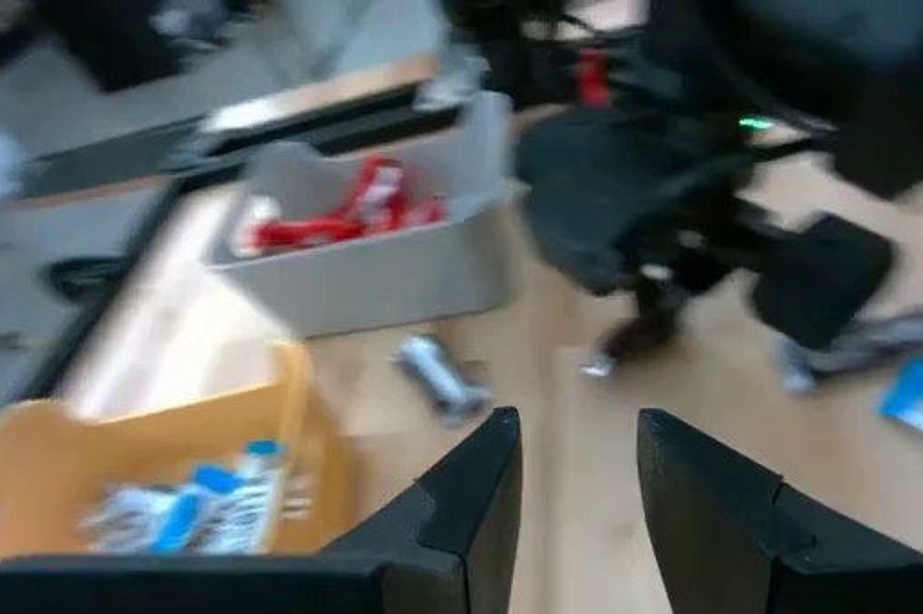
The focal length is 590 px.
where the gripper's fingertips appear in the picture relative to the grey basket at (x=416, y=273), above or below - below
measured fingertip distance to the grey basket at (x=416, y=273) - 26 centimeters
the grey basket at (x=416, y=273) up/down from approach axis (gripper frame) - 3 centimeters down
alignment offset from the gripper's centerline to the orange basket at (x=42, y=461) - 29 centimeters left and 13 centimeters down
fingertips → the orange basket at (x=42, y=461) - 37 centimeters
